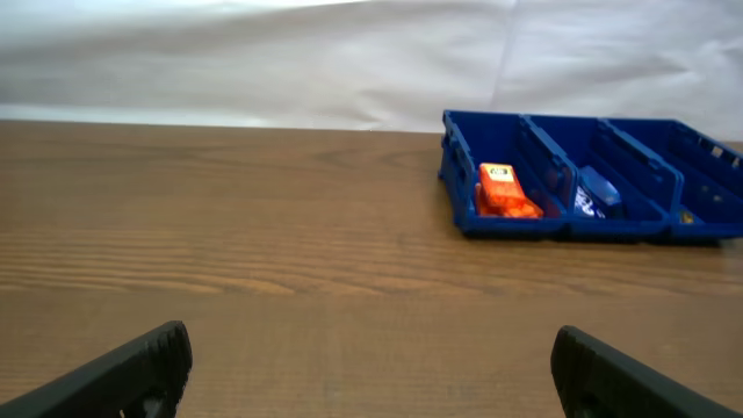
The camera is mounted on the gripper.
Operator: Are my finger tips less than 20 centimetres off from the blue tray seen at <675, 172>? (Y/N)
Robot: N
